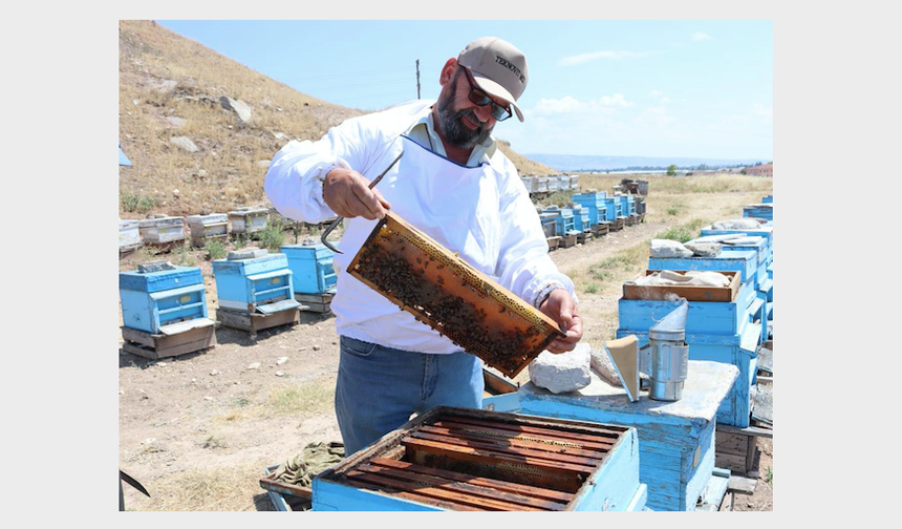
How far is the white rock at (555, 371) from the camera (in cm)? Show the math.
Opposite edges: (527, 369), (591, 369)
Physical size ≈ 30.6 cm
Size in pixels = 591 - 527 = 64 px
Focal length ≈ 640 px
Depth = focal length × physical size / size in pixels = 640 × 30.6 / 64 = 306.0 cm
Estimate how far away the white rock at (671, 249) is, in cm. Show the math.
Opposite edges: (649, 252), (693, 252)
Physical size ≈ 34.4 cm
Size in pixels = 693 - 649 = 44 px
Depth = focal length × physical size / size in pixels = 640 × 34.4 / 44 = 500.4 cm
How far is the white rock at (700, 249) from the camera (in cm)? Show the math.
Opposite edges: (684, 246), (721, 246)
Physical size ≈ 29.3 cm
Size in pixels = 721 - 684 = 37 px
Depth = focal length × physical size / size in pixels = 640 × 29.3 / 37 = 506.8 cm
